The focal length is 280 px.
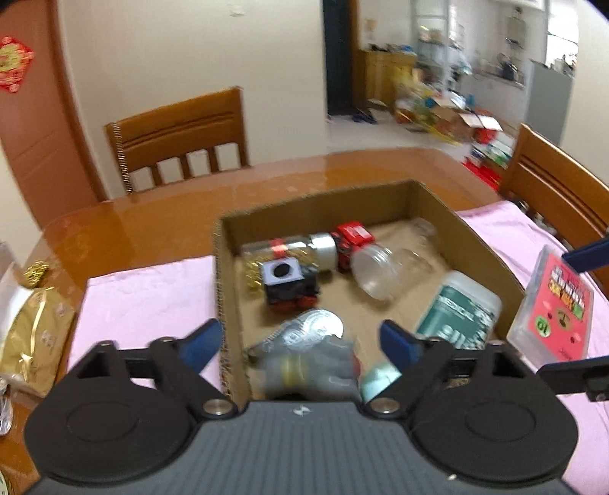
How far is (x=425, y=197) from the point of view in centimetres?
31.8

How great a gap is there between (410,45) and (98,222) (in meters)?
4.328

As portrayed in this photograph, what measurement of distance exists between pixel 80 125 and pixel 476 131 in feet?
12.294

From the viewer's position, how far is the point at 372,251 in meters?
0.252

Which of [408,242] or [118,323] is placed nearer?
[118,323]

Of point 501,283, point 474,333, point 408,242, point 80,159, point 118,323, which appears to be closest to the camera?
point 474,333

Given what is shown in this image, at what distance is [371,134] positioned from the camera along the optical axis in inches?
107.69

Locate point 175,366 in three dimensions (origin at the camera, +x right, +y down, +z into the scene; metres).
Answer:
(-0.039, 0.034, 0.077)

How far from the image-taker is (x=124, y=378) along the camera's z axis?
0.066 meters

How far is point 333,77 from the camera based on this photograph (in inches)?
128.96

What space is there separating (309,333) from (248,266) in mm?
94

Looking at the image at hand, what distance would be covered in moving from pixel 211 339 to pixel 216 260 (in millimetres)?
137

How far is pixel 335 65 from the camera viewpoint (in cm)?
317.7

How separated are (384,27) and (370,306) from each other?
164.15 inches

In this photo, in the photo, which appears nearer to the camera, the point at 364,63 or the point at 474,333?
the point at 474,333

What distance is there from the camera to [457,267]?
28.4 cm

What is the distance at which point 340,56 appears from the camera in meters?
3.116

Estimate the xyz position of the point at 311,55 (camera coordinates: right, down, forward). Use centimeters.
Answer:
(7.1, -136.1, 156.9)

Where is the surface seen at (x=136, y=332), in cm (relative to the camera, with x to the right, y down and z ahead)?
(-18.2, 8.5, 26.9)

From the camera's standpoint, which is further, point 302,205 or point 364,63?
point 364,63

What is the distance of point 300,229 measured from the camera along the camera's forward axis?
338mm

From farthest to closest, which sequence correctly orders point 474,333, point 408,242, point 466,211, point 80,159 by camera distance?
1. point 80,159
2. point 466,211
3. point 408,242
4. point 474,333

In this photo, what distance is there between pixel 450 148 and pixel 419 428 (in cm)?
309.9
